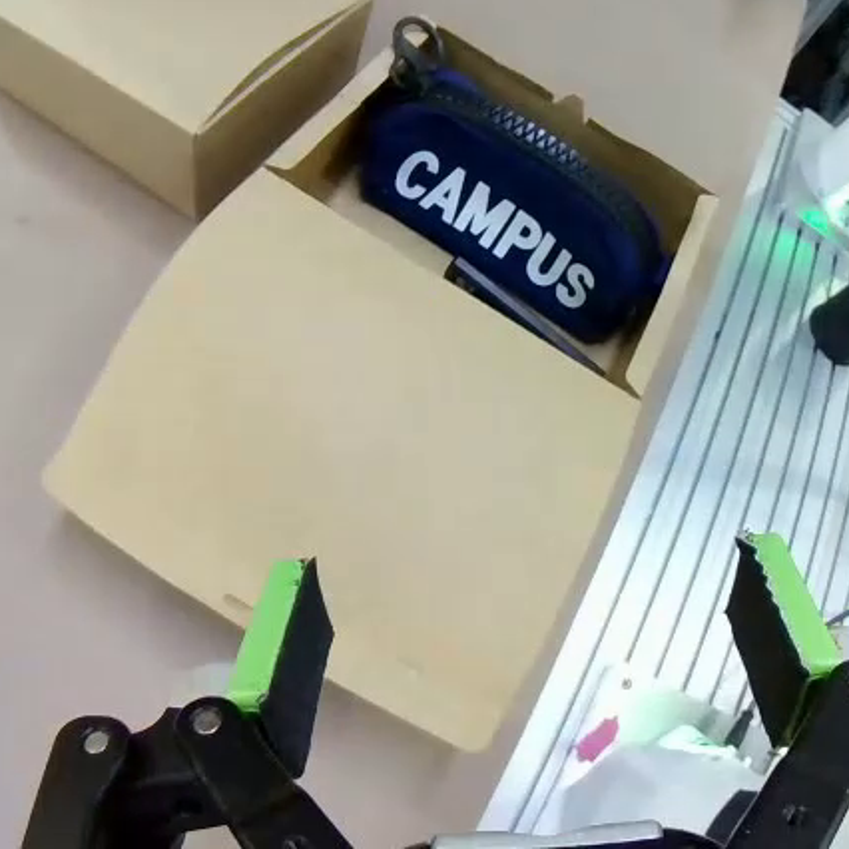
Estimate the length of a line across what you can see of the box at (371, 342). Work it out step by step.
Actual span ≈ 26.0 cm
Edges: (190, 240), (617, 481)
Apparent span = sqrt((617 - 190)^2 + (481 - 240)^2) = 490 px
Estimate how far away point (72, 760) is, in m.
0.077
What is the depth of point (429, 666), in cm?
30.8
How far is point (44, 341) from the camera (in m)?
0.376
